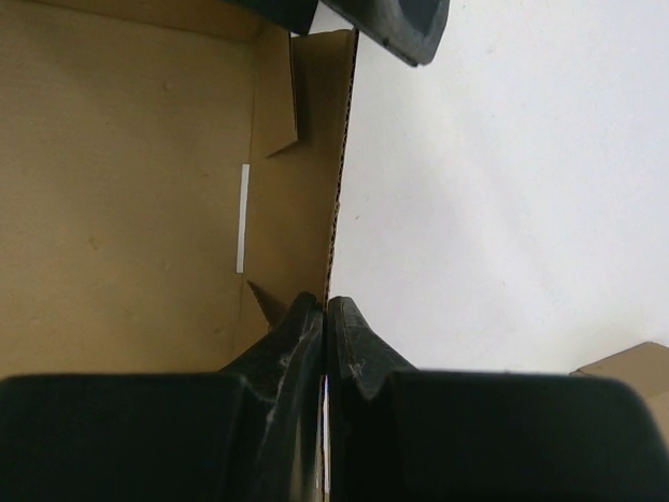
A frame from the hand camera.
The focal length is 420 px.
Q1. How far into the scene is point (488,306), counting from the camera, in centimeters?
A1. 30.8

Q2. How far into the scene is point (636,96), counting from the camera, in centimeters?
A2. 30.8

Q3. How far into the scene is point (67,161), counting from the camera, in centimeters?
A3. 19.2

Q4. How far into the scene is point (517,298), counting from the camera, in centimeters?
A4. 31.6

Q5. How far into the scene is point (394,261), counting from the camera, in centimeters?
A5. 26.8

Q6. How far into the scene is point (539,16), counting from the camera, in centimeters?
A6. 26.1

